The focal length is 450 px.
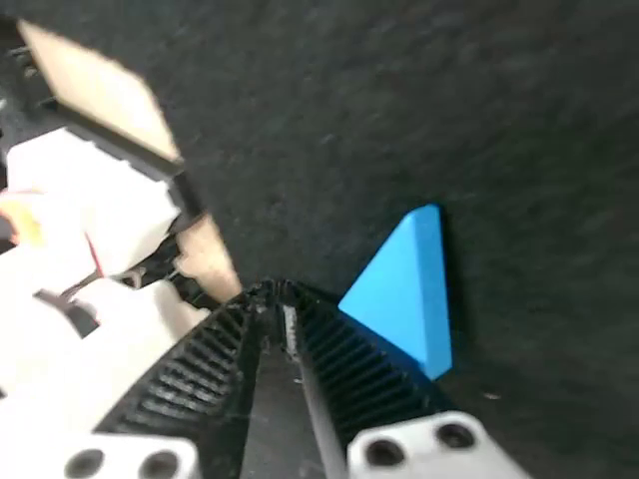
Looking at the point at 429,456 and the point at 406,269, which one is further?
the point at 406,269

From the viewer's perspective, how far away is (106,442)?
2.96 inches

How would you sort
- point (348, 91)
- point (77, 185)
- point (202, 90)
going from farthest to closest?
point (77, 185) > point (202, 90) > point (348, 91)

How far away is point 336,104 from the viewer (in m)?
0.093

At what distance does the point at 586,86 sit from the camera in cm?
6.7

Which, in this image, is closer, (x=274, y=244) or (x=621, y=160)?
(x=621, y=160)

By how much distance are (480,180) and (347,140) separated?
0.028 m

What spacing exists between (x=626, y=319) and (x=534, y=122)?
0.041m

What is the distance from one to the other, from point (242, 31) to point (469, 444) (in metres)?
0.091

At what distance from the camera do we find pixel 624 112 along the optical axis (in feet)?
0.217

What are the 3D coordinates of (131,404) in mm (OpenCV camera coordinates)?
(-35, 33, 87)

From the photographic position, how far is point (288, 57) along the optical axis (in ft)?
0.308

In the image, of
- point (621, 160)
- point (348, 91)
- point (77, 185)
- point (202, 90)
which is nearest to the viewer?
point (621, 160)

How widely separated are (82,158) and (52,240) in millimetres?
39

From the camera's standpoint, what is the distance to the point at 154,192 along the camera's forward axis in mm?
158

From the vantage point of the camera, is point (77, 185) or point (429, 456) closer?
point (429, 456)

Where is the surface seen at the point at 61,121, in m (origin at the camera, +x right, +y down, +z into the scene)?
(-0.101, -0.045, 0.183)

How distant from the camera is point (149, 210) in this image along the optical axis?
6.27 inches

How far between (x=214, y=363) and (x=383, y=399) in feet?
0.119

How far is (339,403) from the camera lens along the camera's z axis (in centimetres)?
8.9

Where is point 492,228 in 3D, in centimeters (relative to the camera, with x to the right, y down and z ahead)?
(3.5, -0.1, 8.9)

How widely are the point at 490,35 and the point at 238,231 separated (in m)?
0.089

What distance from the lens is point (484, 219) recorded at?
8.9 centimetres
